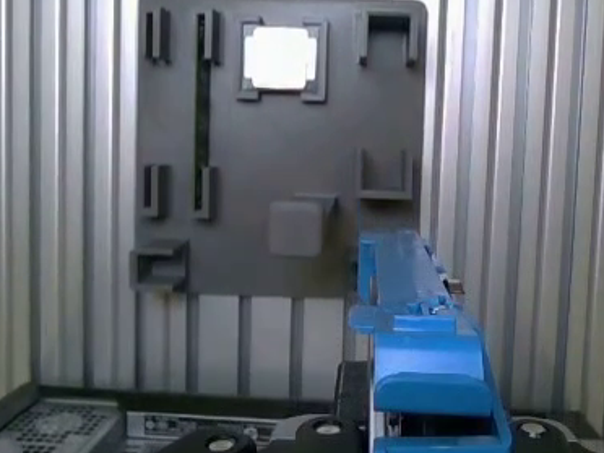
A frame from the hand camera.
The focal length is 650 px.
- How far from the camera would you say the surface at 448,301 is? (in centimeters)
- 14.0 cm
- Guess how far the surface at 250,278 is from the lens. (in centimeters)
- 47.9 cm
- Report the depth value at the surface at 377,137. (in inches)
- 18.0 in
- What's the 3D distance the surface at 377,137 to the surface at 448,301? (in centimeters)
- 32.8 cm
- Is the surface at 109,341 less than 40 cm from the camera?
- no
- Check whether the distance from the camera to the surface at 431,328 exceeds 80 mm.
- yes
